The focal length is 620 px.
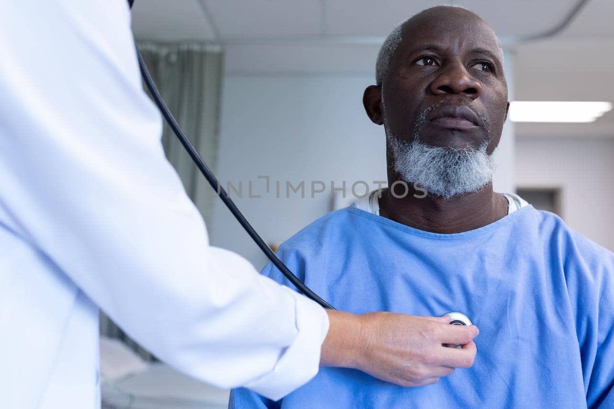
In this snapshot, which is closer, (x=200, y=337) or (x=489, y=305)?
(x=200, y=337)

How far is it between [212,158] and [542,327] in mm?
3272

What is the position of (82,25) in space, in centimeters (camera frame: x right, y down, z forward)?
(-19, -15, 52)

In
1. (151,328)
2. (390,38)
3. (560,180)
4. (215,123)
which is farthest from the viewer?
(560,180)

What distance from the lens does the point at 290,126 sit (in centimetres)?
453

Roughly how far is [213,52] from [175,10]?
0.63 metres

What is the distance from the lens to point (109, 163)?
1.79 ft

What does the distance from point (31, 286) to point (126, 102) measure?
8.1 inches

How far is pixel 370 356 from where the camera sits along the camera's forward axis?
0.80m

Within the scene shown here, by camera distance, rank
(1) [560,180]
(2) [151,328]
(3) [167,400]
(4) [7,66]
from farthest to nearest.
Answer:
(1) [560,180] > (3) [167,400] > (2) [151,328] > (4) [7,66]

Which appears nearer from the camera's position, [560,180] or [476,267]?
[476,267]

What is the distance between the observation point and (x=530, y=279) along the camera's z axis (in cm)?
104

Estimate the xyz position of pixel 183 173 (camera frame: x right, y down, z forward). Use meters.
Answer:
(-0.80, -0.20, 4.04)

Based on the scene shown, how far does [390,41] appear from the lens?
4.06ft

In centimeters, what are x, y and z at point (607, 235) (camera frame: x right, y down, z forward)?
(308, 31, 632)

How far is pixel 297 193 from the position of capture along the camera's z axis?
15.0ft

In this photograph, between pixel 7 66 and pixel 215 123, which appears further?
pixel 215 123

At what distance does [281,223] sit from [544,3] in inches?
88.4

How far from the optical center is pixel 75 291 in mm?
646

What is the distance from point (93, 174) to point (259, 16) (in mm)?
3189

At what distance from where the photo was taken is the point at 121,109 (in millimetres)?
548

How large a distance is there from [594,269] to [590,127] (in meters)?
5.56

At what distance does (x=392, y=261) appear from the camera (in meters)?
1.10
